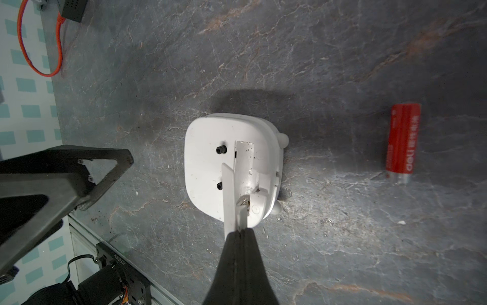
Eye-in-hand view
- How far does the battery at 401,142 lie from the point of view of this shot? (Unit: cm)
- 10.8 cm
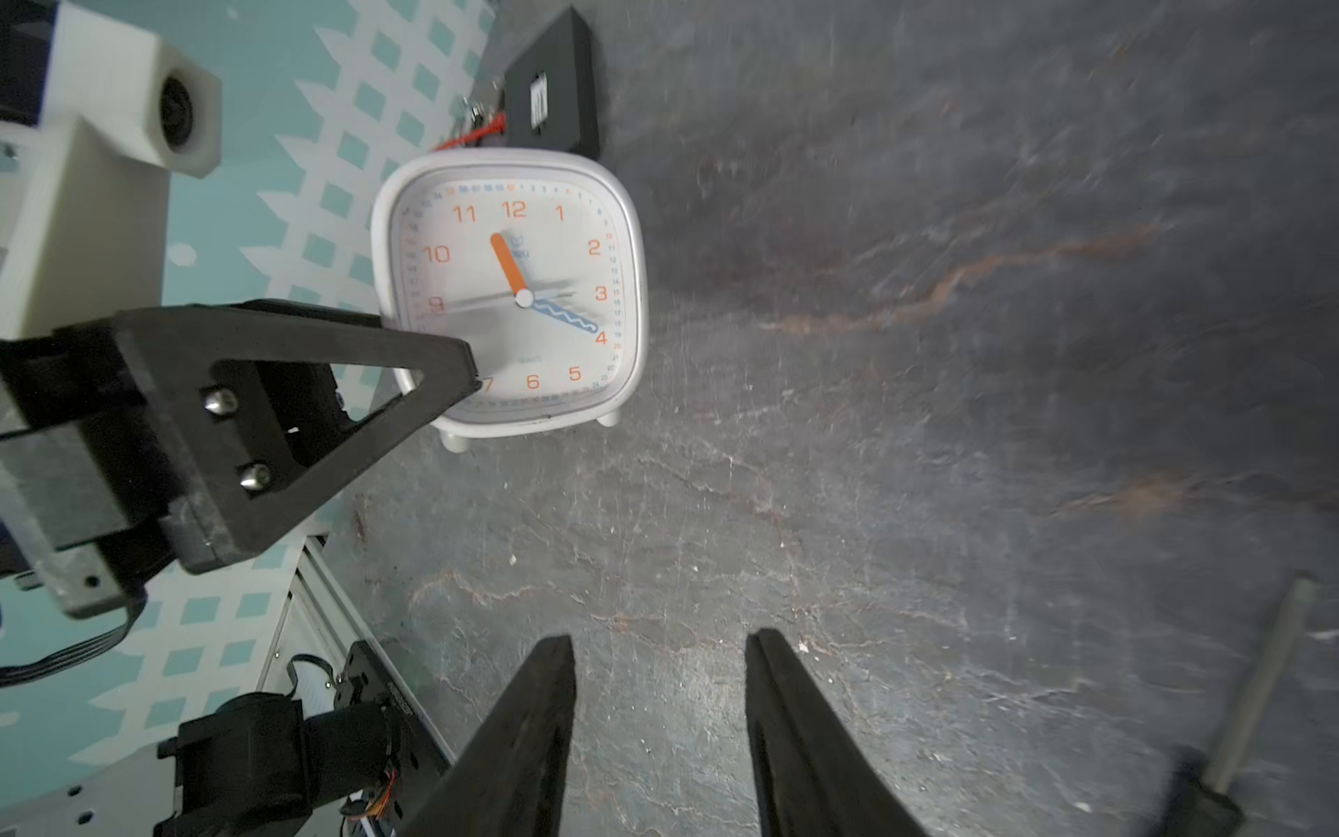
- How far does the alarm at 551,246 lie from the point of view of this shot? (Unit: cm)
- 18.5 cm
